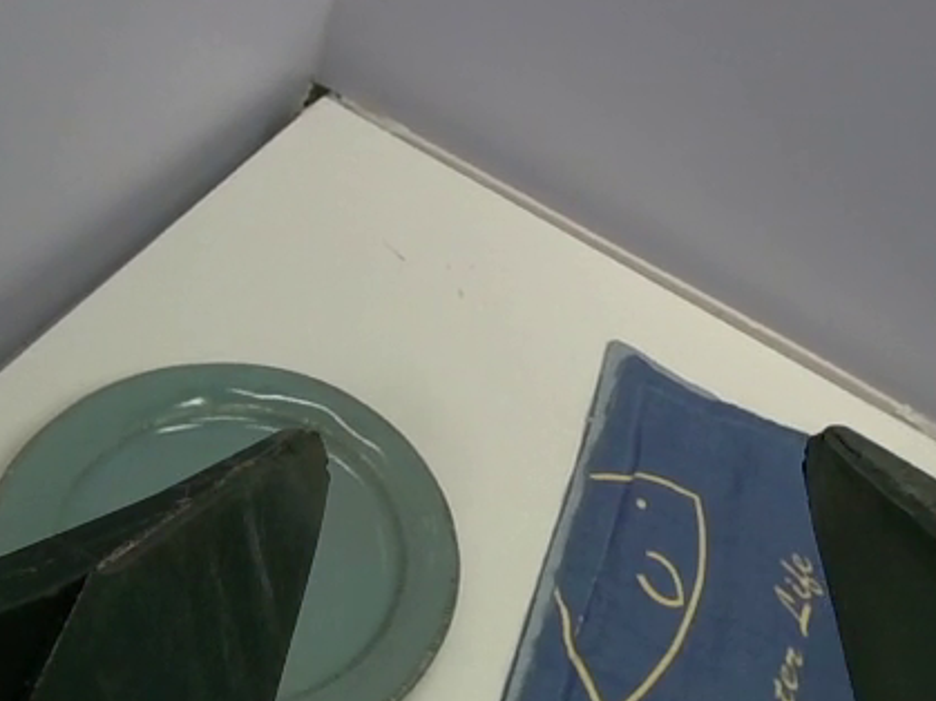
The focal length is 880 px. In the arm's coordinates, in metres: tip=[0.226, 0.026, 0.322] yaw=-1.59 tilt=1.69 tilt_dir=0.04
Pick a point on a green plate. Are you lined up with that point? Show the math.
Green plate: at (383, 588)
Where the gripper would land if lowered vertically: below the image
Error right in the image ≈ 0.027 m
Error up in the image ≈ 0.146 m
Image right, in the arm's axes = (cos(yaw), sin(yaw)) = (cos(-1.59), sin(-1.59)) = (-0.019, -1.000)
Image up, in the arm's axes = (-sin(yaw), cos(yaw)) = (1.000, -0.019)
Move = error right · image right + error up · image up = 0.027 · (-0.019, -1.000) + 0.146 · (1.000, -0.019) = (0.145, -0.030) m
Goal = tip + move = (0.226, 0.026) + (0.145, -0.030) = (0.371, -0.004) m
Distance to move = √(0.145² + (-0.030)²) = 0.148 m
Lined up (within 0.02 m)? 0.148 ≥ 0.02, so no
